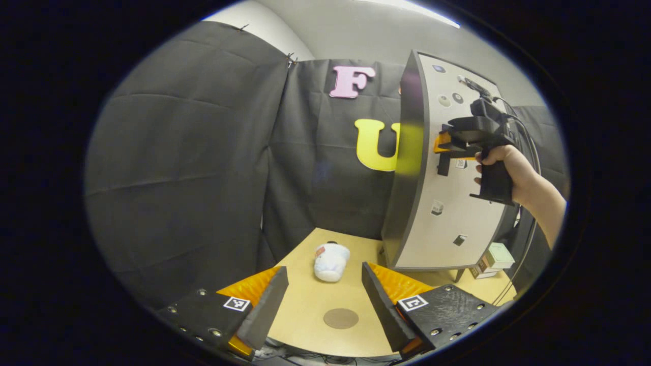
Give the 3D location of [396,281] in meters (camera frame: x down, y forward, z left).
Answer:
(0.091, 0.102, -0.060)

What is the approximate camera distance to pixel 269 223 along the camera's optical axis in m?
1.03

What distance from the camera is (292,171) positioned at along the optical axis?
95.3cm

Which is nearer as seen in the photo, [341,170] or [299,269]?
[299,269]

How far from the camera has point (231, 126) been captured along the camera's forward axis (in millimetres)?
691

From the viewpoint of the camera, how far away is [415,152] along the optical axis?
17.06 inches

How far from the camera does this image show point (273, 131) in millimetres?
957

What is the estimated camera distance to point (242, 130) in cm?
75.6

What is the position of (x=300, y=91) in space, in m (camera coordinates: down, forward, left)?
(-0.719, 0.921, 0.159)

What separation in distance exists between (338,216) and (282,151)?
0.56 m

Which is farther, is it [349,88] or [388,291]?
[349,88]

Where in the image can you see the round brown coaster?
[341, 318]

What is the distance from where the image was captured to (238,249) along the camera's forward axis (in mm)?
802

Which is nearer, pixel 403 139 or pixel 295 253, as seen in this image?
pixel 403 139

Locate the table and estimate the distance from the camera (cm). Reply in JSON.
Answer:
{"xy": [304, 305], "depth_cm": 37.6}

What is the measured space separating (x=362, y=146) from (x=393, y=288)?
0.84m

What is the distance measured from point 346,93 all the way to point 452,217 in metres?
0.96

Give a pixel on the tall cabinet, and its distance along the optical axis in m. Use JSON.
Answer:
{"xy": [447, 214], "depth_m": 0.371}

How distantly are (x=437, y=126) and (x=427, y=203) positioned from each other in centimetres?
24.3

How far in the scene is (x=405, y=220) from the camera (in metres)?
0.43
